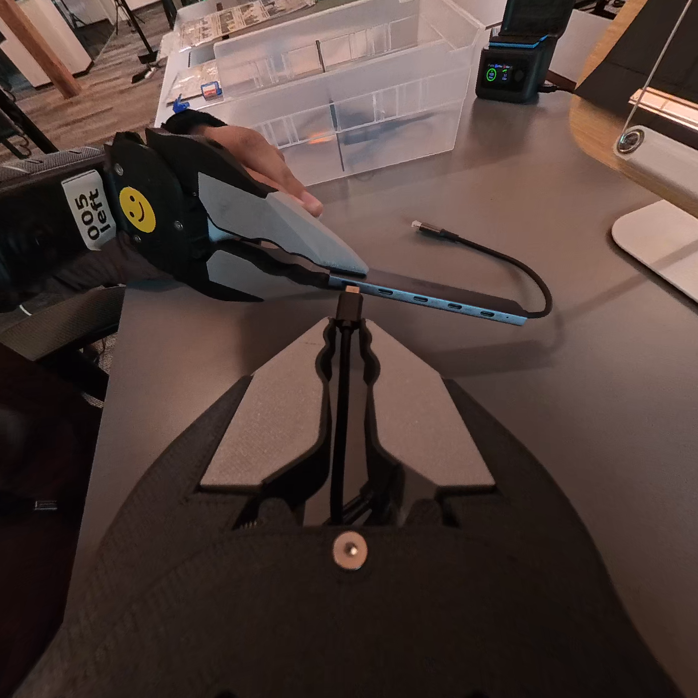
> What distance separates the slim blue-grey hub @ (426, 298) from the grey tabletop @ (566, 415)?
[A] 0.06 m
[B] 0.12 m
B
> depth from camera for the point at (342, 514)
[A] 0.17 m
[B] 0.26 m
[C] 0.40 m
A
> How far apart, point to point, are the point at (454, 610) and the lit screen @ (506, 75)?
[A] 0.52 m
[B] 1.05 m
A
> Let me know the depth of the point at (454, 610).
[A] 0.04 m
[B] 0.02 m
A
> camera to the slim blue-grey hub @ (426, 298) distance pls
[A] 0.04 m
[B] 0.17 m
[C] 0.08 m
B
